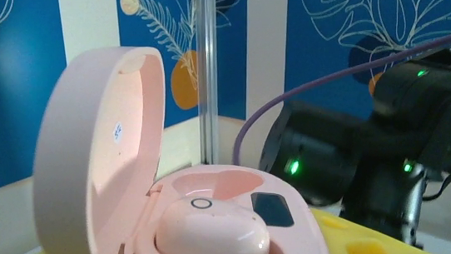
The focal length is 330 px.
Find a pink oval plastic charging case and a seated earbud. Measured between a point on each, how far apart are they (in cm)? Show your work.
Pink oval plastic charging case: at (76, 216), depth ≈ 4.8 cm
Seated earbud: at (220, 236), depth ≈ 5.8 cm
Difference across the image ≈ 2.2 cm
Depth difference = 5.8 − 4.8 = 1.0 cm
Distance = √(difference across the image² + depth difference²) = √(2.2² + 1.0²) = 2.4 cm
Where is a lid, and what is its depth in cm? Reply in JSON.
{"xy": [114, 120], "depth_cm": 7.1}
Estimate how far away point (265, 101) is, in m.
0.86
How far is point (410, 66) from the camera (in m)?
0.25
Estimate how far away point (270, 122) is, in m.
0.86
